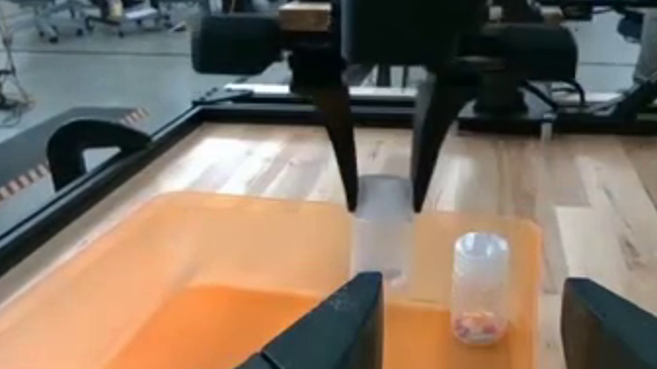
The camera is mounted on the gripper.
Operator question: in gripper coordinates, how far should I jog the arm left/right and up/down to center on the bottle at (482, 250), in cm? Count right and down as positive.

2.3, 9.7

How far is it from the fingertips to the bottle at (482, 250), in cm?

25.8

